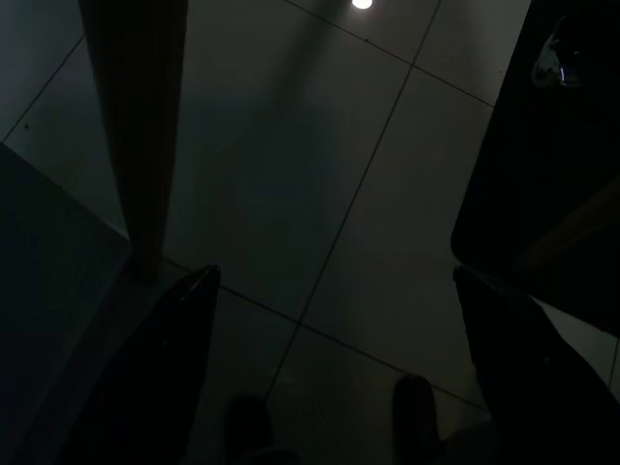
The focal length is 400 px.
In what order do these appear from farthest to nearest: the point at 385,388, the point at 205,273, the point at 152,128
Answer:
the point at 385,388 → the point at 152,128 → the point at 205,273

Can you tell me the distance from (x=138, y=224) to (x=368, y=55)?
638 millimetres

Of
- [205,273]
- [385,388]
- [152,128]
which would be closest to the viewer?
[205,273]

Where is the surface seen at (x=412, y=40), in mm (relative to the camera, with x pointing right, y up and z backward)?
(218, 413, -858)

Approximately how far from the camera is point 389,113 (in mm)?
811

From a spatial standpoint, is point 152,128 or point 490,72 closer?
point 152,128

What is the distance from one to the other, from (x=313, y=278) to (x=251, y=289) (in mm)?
107

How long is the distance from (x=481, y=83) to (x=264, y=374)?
0.739m

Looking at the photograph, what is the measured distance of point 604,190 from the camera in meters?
0.492

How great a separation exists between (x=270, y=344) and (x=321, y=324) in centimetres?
8.9

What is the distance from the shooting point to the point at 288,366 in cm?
63.6

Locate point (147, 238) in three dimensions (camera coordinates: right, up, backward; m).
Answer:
(-0.186, -0.010, -0.449)

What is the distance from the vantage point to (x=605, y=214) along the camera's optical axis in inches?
19.50

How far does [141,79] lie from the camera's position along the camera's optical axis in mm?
228

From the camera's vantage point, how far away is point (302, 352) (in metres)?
0.646

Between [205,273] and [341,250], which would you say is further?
[341,250]

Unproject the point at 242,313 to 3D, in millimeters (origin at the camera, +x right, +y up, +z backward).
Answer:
(-113, -136, -650)

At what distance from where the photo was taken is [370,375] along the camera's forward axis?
65.0cm

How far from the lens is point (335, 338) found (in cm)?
65.9

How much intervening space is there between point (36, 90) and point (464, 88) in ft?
2.747

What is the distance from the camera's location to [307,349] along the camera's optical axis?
649 millimetres

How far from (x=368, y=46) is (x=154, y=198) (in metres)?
0.655

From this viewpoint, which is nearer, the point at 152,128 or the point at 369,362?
the point at 152,128
